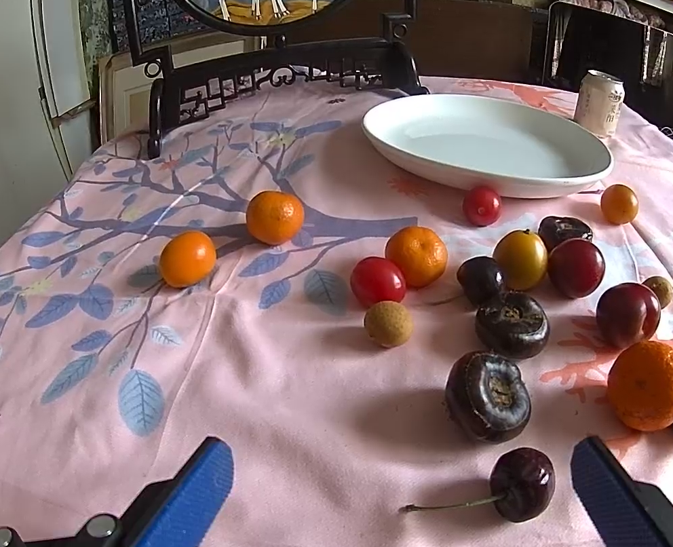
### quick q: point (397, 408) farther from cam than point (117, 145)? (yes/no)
No.

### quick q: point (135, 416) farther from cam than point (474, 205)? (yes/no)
No.

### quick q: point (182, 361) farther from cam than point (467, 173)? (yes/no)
No.

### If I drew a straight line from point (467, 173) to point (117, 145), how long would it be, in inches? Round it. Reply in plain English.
Going straight from point (467, 173) to point (117, 145) covers 19 inches.

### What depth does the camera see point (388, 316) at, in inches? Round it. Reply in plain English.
From the viewpoint of this photo, point (388, 316) is 8 inches away.

